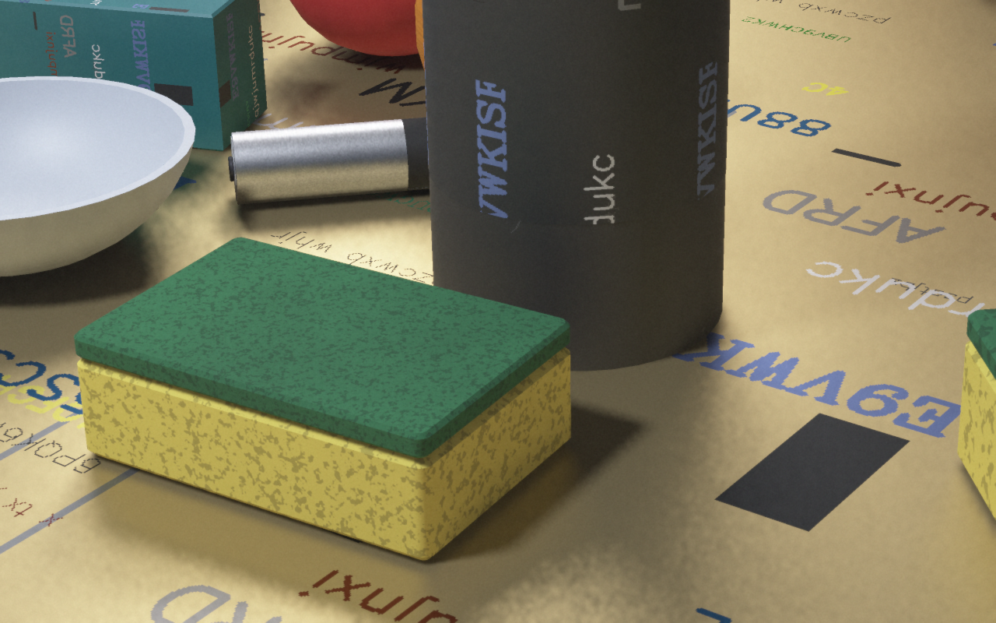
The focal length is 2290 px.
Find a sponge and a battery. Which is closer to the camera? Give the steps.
Sponge: at (327, 392), depth ≈ 49.5 cm
Battery: at (329, 160), depth ≈ 65.7 cm
Compare the depths: 49.5 < 65.7
Closer: sponge
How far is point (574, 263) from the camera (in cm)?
55.7
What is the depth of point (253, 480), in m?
0.509
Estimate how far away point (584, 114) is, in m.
0.539
